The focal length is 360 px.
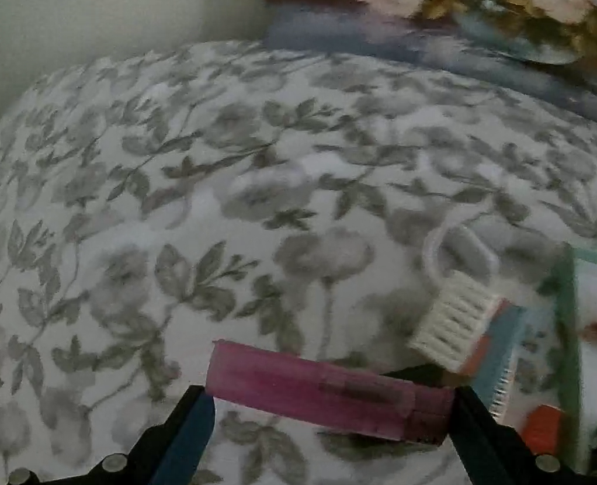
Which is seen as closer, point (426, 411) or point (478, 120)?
point (426, 411)

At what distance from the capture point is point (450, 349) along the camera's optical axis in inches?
6.76

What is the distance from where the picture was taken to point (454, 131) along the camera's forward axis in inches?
12.57

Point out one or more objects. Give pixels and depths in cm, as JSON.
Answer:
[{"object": "white brush", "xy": [455, 324], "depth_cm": 17.4}, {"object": "floral bedspread", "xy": [142, 257], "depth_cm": 26.1}, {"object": "orange tube", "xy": [542, 423], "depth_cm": 15.8}, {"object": "translucent pink lighter", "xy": [329, 398], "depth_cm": 10.0}, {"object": "tray", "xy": [572, 339], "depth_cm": 18.1}]

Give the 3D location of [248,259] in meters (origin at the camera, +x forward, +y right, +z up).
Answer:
(0.254, -0.035, -0.012)

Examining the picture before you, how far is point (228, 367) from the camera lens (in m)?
0.105

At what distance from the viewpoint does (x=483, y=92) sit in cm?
36.0

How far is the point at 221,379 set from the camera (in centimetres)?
10.5

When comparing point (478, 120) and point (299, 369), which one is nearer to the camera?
point (299, 369)

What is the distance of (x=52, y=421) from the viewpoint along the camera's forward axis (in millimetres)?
193

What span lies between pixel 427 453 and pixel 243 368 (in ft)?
0.468

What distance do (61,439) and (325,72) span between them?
43.4 cm

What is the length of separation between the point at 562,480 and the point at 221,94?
0.416 metres

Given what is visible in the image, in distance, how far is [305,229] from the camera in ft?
0.867

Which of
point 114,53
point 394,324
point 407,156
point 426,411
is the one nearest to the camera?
point 426,411

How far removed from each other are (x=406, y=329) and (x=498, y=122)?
0.860ft

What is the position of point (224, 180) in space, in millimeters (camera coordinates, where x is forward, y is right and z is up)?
(292, -61, 52)

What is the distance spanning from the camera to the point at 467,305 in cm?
17.5
